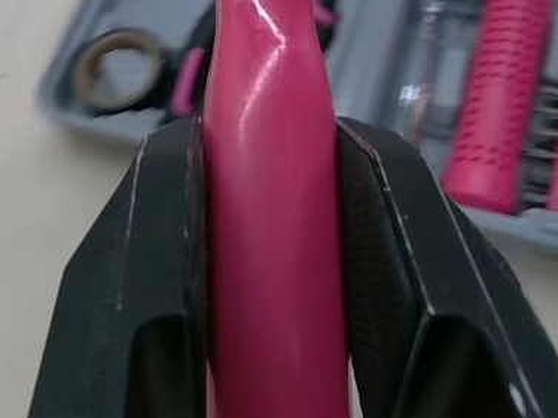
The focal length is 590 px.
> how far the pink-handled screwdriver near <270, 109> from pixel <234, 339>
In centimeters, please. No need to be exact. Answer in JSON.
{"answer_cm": 3}
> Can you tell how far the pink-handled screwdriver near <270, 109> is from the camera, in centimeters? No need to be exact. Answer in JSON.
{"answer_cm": 8}
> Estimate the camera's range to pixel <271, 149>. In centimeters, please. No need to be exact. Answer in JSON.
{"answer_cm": 8}
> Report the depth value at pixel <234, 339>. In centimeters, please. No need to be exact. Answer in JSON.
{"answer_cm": 8}
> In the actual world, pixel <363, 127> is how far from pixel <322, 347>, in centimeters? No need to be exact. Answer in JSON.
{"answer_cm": 3}
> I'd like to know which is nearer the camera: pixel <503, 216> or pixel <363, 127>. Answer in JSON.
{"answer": "pixel <363, 127>"}
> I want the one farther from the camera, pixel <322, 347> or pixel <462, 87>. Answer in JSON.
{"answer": "pixel <462, 87>"}
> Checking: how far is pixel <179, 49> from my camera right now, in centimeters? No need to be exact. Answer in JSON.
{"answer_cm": 23}
